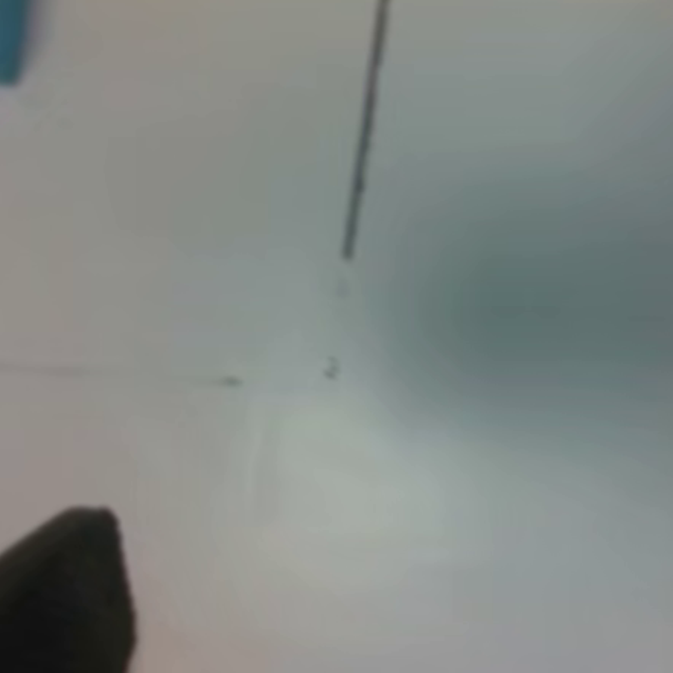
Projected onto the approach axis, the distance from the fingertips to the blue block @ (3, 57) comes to 16.2 cm.
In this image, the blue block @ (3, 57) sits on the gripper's left.
